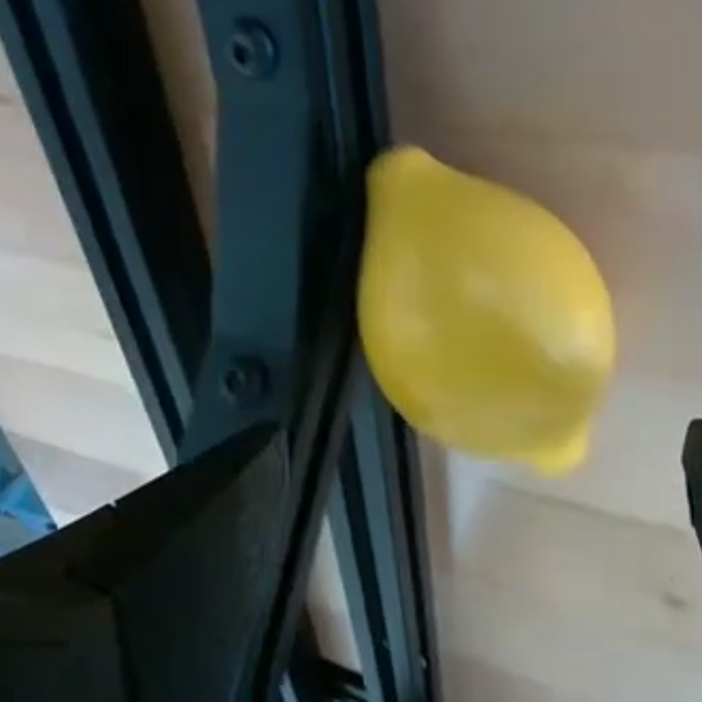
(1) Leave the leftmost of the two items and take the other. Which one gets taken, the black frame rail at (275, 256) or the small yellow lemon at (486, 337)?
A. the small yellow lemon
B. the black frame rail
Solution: A. the small yellow lemon
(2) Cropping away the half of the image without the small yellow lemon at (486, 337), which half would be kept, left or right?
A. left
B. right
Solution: B. right
